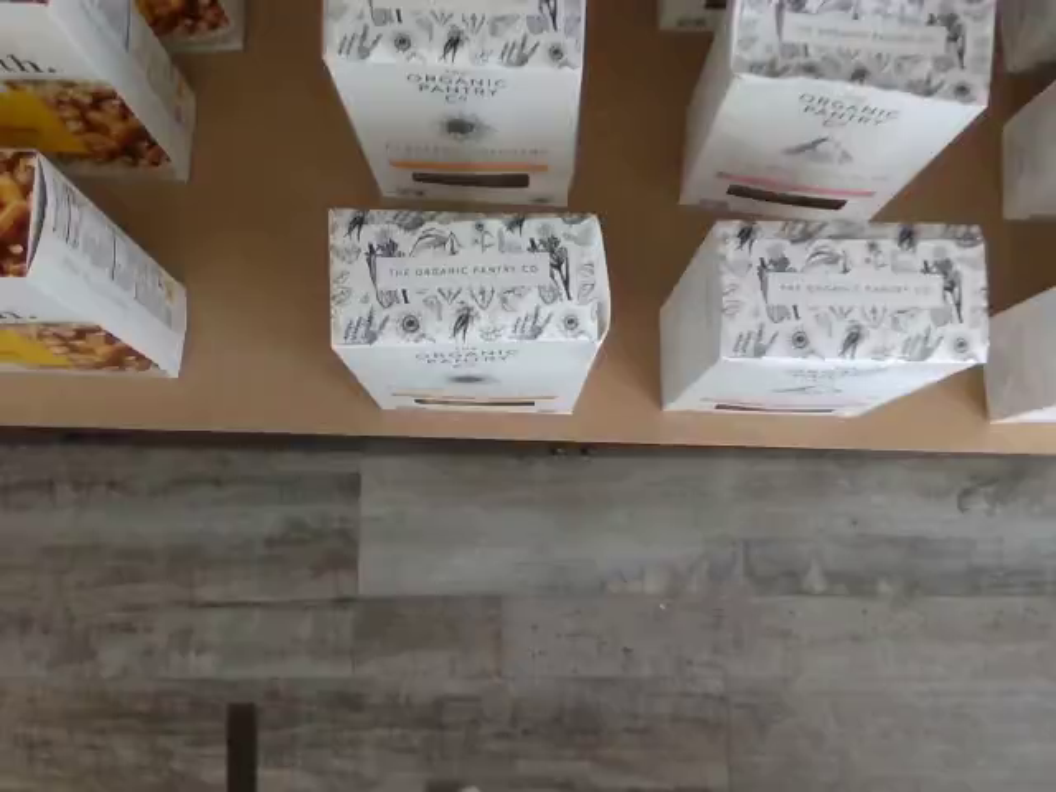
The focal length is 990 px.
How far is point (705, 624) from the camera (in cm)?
67.2
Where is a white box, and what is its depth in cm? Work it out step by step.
Pixel: (464, 312)
Endpoints: (331, 308), (610, 315)
Size in pixels = sqrt((610 - 331)^2 + (315 - 308)^2) = 279 px
Real size: about 12.4 cm
Depth = focal length * real size / size in pixels = 990 * 12.4 / 279 = 44.0 cm
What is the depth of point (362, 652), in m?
0.663
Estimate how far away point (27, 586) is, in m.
0.664
